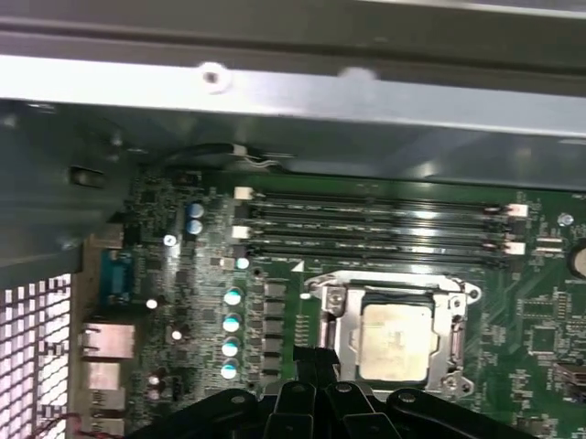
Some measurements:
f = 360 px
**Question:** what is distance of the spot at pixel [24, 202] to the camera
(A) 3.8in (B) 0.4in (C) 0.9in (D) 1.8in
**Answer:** (A) 3.8in

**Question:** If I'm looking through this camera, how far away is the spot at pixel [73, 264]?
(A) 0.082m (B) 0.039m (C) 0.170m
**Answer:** (C) 0.170m

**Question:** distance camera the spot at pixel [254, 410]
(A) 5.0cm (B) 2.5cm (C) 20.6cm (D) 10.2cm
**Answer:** (D) 10.2cm

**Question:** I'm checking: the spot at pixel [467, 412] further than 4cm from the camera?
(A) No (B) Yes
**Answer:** (B) Yes

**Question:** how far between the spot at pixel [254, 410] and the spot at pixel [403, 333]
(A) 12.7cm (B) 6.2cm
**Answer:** (A) 12.7cm

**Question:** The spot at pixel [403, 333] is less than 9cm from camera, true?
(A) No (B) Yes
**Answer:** (A) No

